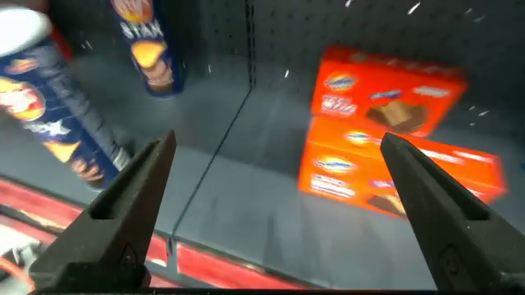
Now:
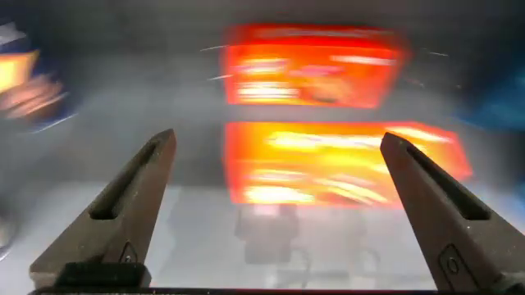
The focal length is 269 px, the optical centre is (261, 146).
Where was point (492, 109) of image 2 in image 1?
out of view
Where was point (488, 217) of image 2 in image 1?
on the gripper
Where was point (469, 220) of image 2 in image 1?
on the gripper
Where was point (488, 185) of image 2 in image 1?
out of view
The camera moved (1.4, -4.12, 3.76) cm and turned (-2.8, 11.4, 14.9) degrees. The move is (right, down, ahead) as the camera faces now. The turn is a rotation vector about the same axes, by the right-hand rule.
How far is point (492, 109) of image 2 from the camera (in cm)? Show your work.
Same point in image 1: out of view, so can't triangulate
Depth by eye: about 35.7 cm
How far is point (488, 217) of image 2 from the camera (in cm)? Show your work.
Same point in image 1: it moves with the camera, so can't triangulate
Depth by eye: about 7.6 cm
